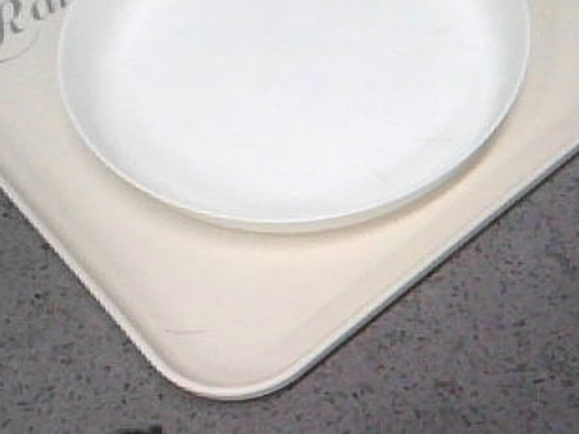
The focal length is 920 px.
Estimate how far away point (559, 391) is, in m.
0.31
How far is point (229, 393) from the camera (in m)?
0.30
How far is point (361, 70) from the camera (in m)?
0.37
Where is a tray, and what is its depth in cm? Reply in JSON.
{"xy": [232, 310], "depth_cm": 32.4}
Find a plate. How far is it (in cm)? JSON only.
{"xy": [295, 50], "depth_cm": 38.1}
